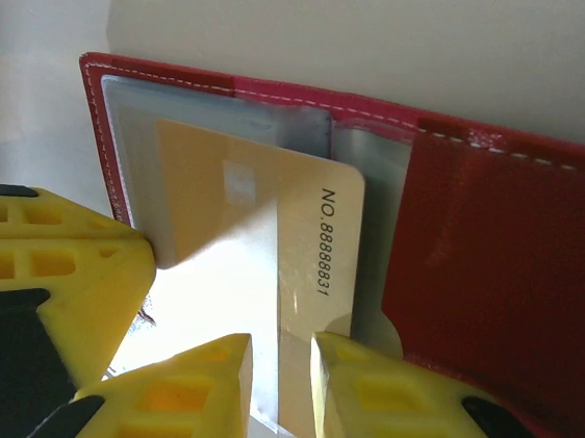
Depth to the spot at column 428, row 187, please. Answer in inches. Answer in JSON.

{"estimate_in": 2.8}

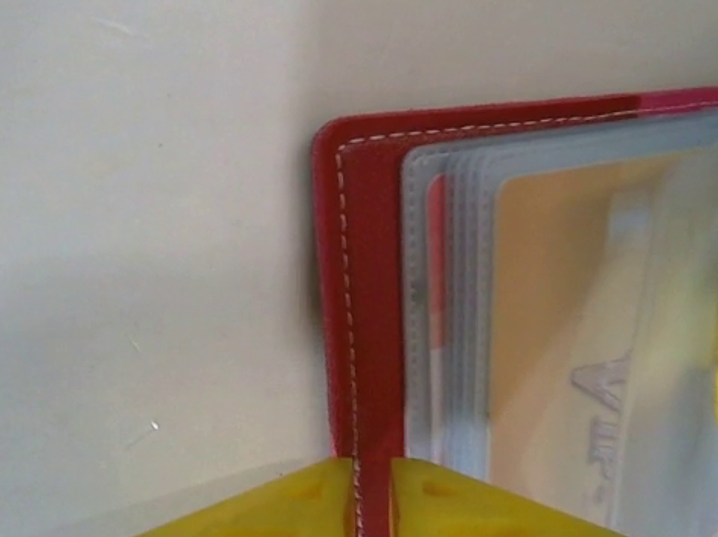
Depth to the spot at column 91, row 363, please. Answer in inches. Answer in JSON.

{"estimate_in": 3.1}

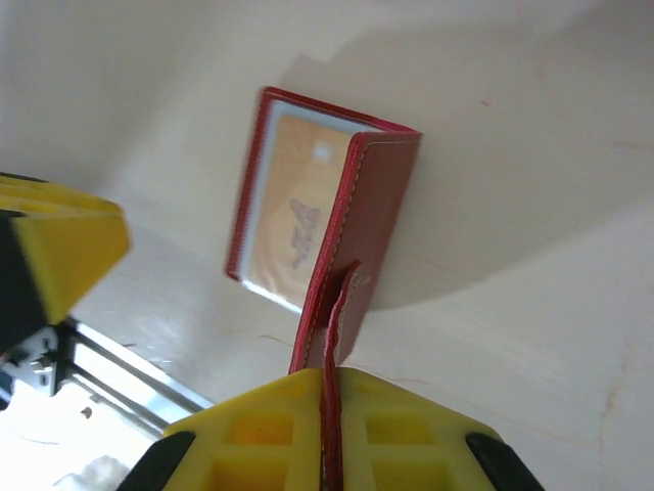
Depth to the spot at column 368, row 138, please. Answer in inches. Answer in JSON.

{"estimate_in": 4.6}

